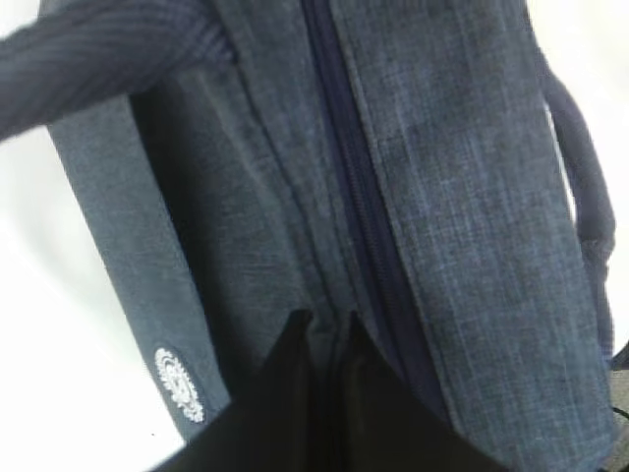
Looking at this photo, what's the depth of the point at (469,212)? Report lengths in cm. Depth: 11.3 cm.
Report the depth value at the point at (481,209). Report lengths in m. 0.114 m or so.
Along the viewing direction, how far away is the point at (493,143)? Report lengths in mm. It's roughly 111 mm from the lens.
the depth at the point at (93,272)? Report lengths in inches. It's about 10.1 in away.
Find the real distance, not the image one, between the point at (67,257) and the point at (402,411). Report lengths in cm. That's roughly 22.5 cm.
